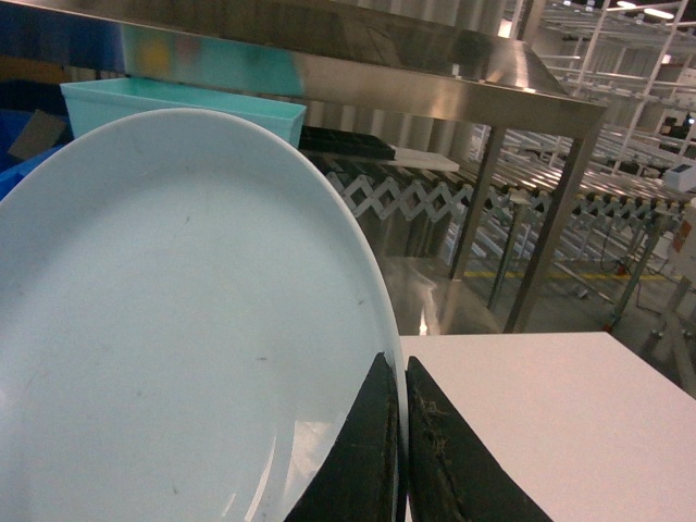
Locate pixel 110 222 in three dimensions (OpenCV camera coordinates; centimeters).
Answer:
(-8.5, -1.7, 15.2)

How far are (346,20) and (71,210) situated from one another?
1057 millimetres

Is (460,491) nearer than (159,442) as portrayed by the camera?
Yes

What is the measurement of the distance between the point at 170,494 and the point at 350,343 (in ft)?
0.22

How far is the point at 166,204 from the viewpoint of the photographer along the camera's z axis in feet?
0.48

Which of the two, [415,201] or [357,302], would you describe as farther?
[415,201]

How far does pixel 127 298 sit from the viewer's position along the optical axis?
14.4 cm

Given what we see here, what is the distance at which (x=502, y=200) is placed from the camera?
5.988ft

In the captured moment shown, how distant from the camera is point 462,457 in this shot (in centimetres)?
7.0

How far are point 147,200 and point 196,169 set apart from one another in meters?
0.02

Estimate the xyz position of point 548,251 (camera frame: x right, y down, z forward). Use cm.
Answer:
(51.8, -5.0, 116.0)

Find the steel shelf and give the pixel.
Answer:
(435, 94)

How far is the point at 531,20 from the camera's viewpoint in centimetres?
124.3

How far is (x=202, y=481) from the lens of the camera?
11.7 centimetres

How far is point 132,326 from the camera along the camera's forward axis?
14.1 cm

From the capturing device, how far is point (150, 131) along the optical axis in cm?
13.5

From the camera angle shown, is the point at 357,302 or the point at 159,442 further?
the point at 159,442

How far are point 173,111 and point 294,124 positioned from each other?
0.57 m
